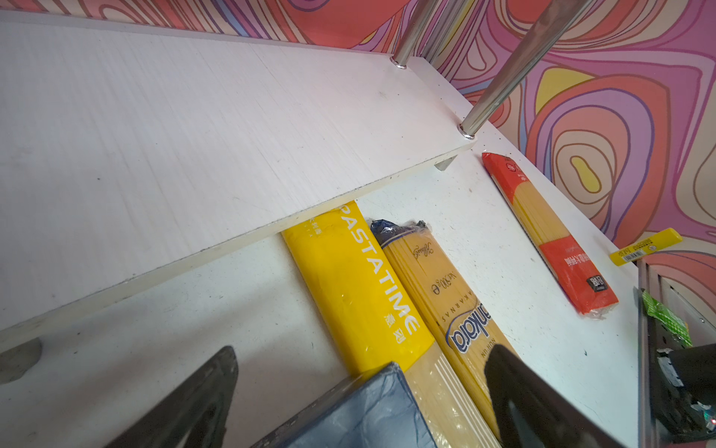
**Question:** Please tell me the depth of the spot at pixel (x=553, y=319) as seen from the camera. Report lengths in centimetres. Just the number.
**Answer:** 33

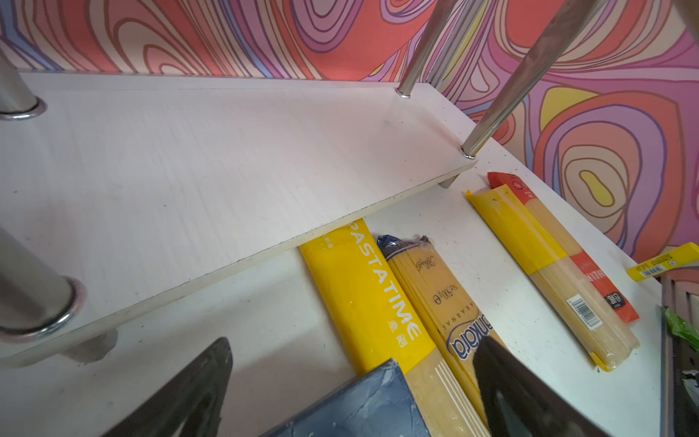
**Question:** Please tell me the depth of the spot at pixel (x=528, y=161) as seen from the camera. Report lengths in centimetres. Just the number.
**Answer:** 67

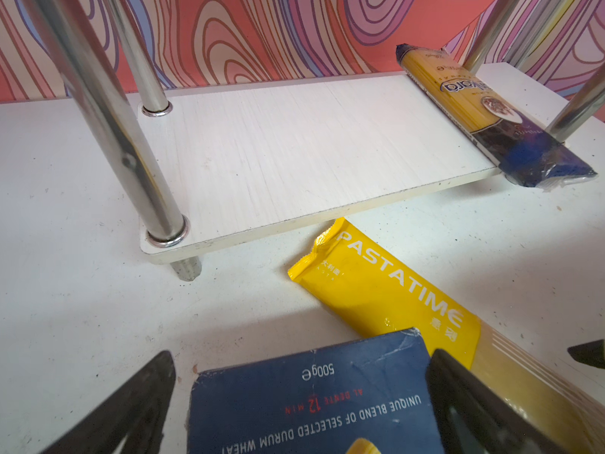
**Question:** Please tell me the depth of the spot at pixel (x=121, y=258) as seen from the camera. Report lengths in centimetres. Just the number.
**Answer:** 25

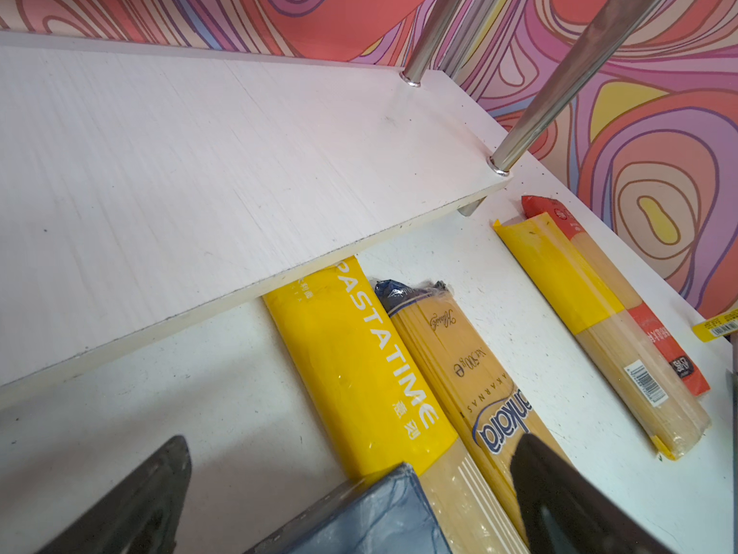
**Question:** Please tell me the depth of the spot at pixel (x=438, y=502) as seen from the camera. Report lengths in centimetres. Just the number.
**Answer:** 19

